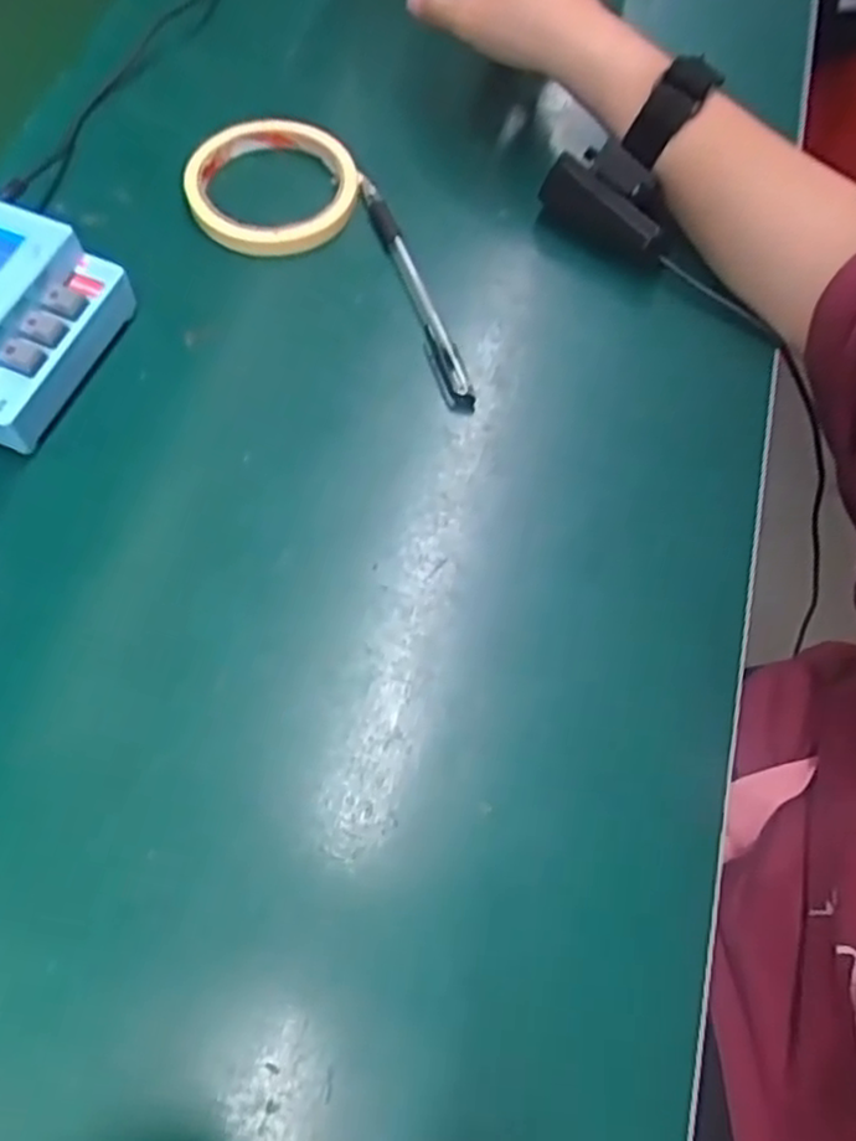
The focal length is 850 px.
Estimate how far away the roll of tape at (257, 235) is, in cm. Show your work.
Opposite edges: (182, 181), (362, 181)
Actual span across the line of sight ≈ 10.0 cm
Span in the image = 362 − 182 = 180 px
Distance from the camera = focal length × actual span ÷ span in the image = 850 × 10.0 ÷ 180 = 47.2 cm
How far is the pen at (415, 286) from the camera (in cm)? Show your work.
Opposite edges: (365, 176), (465, 413)
Actual span across the line of sight ≈ 13.5 cm
Span in the image = √((465 − 365)² + (413 − 176)²) = 257 px
Distance from the camera = focal length × actual span ÷ span in the image = 850 × 13.5 ÷ 257 = 44.6 cm
